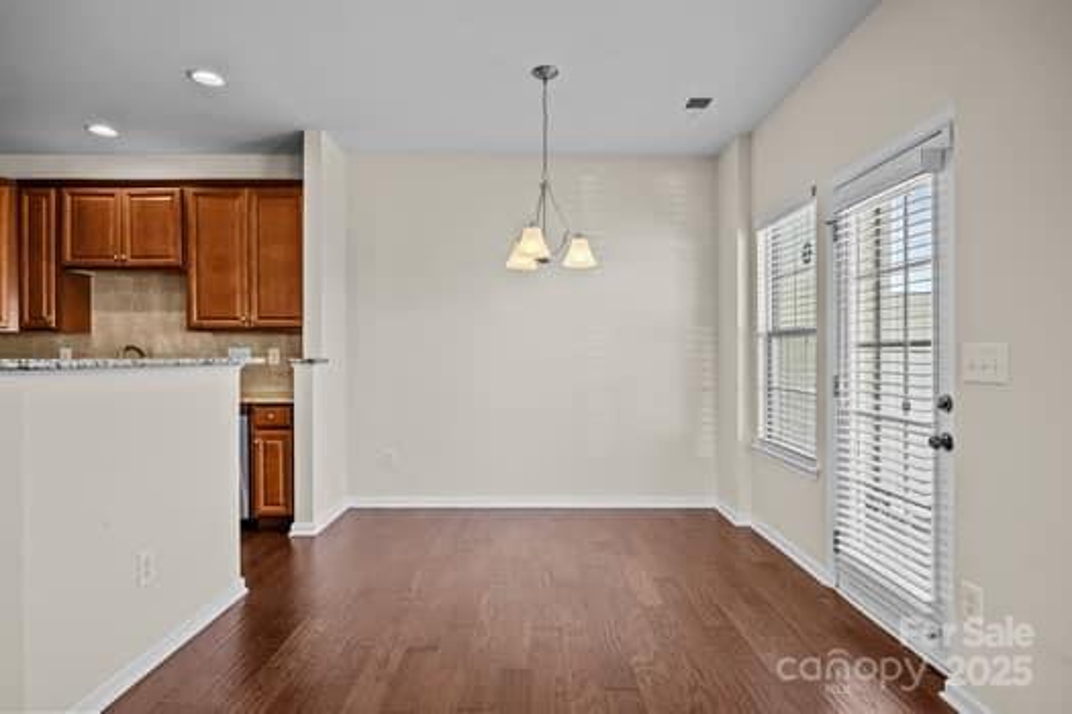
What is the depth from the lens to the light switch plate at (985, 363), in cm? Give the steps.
Edges: (960, 363), (1009, 363)
Physical span across the view ≈ 16.0 cm
Span in pixels = 1009 - 960 = 49 px
Focal length ≈ 670 px
Depth = focal length × physical span / span in pixels = 670 × 16.0 / 49 = 218.8 cm
